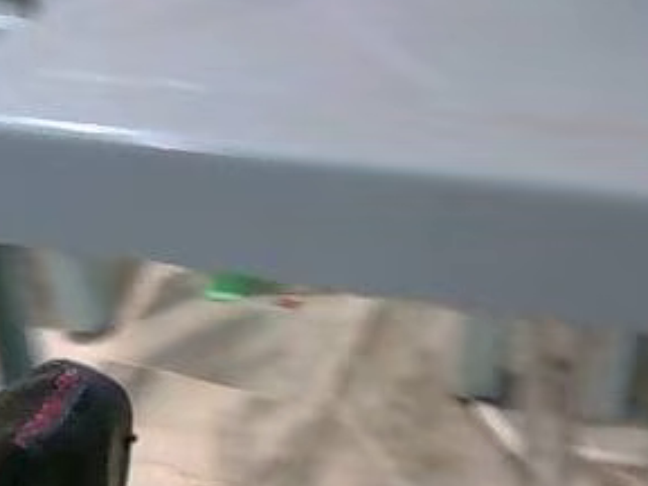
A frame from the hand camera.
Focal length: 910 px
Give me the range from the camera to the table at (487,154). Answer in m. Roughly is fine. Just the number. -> 0.23
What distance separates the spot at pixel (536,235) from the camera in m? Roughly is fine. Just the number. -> 0.23
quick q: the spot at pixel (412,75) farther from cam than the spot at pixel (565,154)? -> yes
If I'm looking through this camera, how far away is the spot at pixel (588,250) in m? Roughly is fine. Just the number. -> 0.23
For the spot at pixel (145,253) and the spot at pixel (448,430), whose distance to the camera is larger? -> spot at pixel (448,430)
